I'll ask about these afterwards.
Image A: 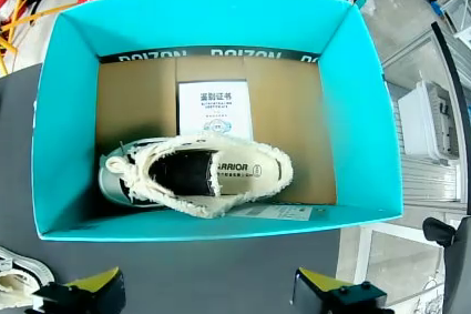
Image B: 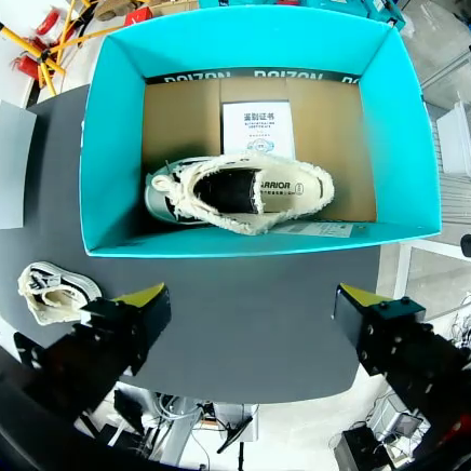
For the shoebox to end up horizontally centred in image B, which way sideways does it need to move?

Right

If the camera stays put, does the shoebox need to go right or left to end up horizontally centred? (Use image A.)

Right

